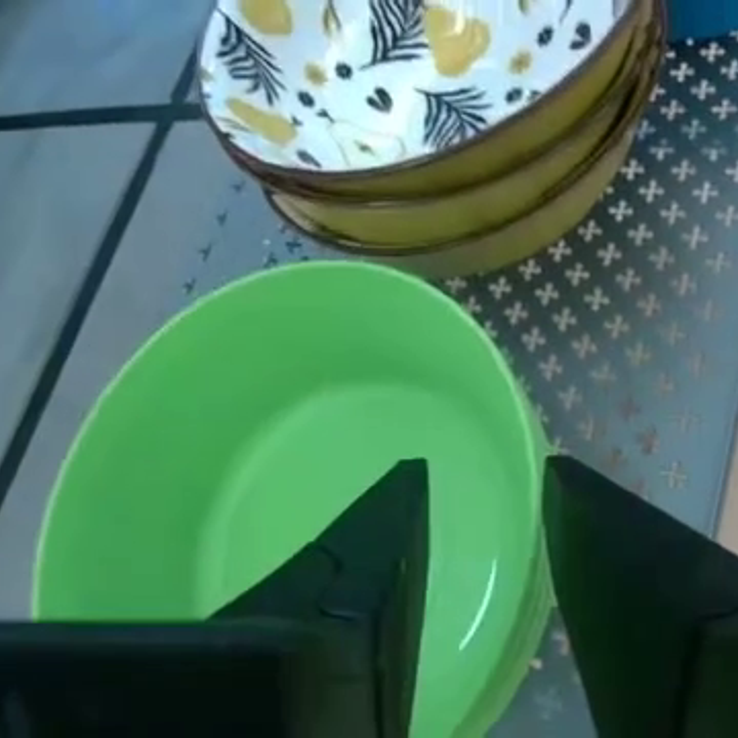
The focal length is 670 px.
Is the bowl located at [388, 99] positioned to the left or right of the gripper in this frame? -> Left
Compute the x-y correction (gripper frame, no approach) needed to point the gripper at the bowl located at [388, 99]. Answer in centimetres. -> Left by 2.4 cm, up by 6.6 cm
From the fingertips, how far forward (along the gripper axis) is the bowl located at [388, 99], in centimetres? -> About 13.3 cm
